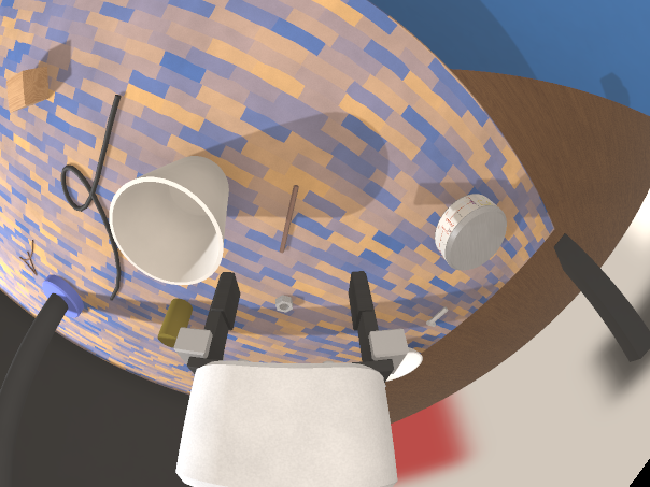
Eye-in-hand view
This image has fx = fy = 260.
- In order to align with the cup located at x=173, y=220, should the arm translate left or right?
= left
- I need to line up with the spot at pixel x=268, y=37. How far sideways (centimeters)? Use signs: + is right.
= -2.0
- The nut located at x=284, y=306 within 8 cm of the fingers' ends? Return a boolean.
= False
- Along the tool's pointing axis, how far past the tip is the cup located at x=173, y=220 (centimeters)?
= 7.3
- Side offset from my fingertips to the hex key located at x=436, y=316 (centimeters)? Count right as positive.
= 21.0
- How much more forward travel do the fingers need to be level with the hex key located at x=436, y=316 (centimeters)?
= 9.6
